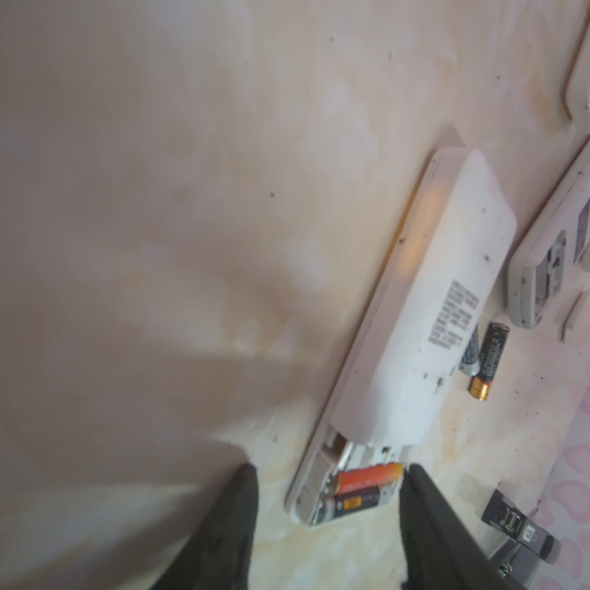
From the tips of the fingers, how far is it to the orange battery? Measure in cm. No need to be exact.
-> 4 cm
